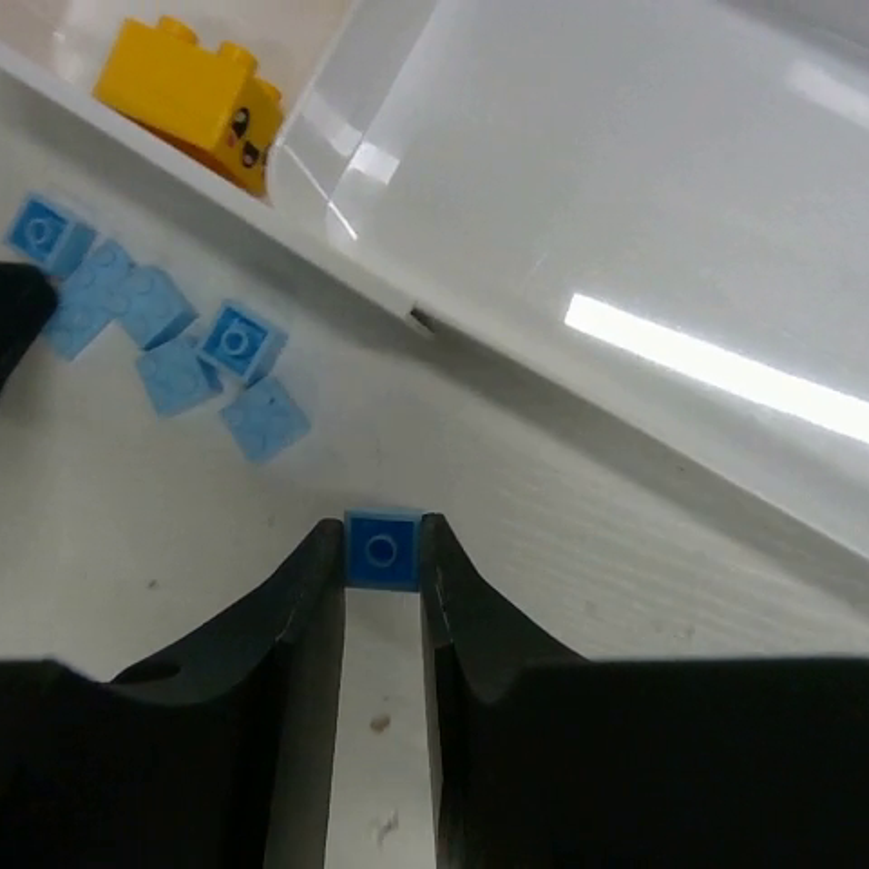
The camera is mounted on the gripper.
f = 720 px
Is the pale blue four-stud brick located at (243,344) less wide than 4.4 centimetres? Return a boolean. true
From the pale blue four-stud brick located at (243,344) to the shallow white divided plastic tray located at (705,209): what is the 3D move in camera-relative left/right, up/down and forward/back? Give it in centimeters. right 10.9 centimetres / up 3.0 centimetres / back 1.1 centimetres
